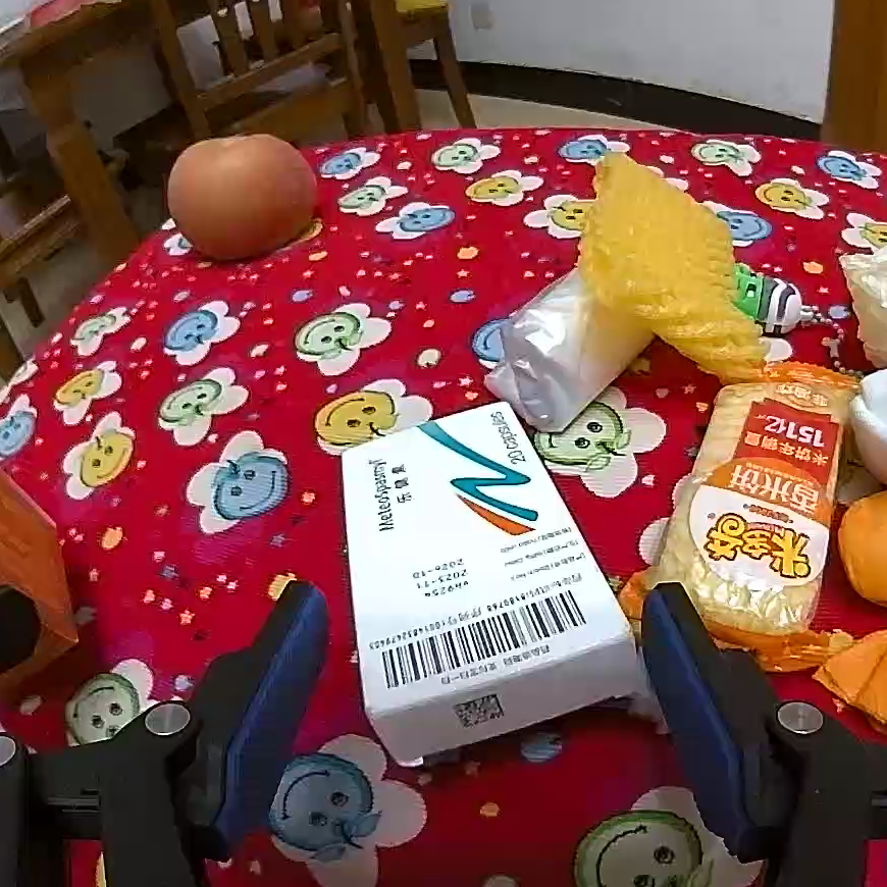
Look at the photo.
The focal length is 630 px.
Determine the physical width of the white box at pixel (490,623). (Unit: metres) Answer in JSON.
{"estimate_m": 0.048}
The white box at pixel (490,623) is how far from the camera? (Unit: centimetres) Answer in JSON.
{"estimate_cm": 11.1}
